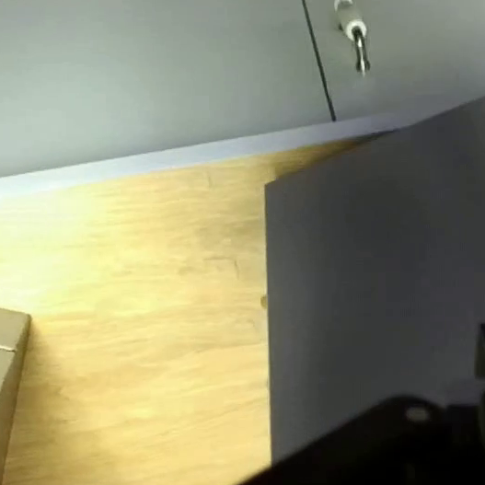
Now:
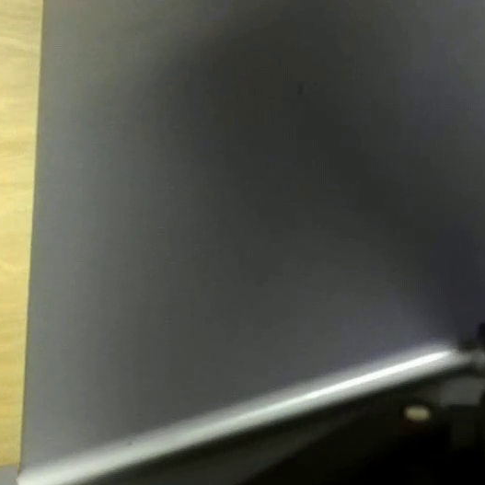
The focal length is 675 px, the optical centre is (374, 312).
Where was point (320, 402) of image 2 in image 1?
out of view
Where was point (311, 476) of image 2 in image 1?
on the gripper
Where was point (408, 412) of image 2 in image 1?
on the gripper
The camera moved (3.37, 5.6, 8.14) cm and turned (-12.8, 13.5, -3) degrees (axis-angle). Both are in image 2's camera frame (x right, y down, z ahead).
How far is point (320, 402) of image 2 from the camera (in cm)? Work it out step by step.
In image 1: out of view, so can't triangulate
Depth ≈ 17.6 cm
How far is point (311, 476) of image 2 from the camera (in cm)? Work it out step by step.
In image 1: it moves with the camera, so can't triangulate
Depth ≈ 10.7 cm
